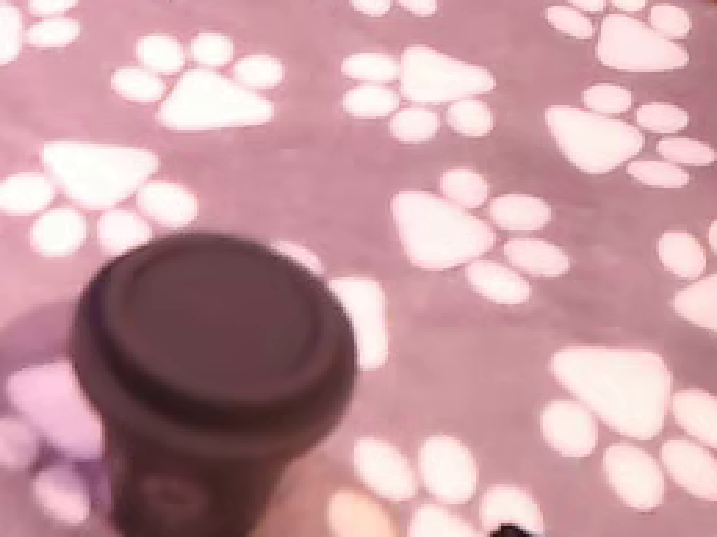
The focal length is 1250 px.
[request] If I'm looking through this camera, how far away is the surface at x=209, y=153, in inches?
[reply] Approximately 9.2 inches.
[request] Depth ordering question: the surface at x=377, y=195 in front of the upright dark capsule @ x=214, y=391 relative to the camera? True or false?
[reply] False.
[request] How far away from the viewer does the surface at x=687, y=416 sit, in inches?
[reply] Approximately 8.3 inches.
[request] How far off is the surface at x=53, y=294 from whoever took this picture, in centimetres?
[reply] Approximately 20.1 centimetres.
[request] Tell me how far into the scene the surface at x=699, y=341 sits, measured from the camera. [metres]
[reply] Approximately 0.224 metres.
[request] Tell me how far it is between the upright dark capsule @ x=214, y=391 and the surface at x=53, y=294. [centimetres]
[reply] Approximately 6.9 centimetres.
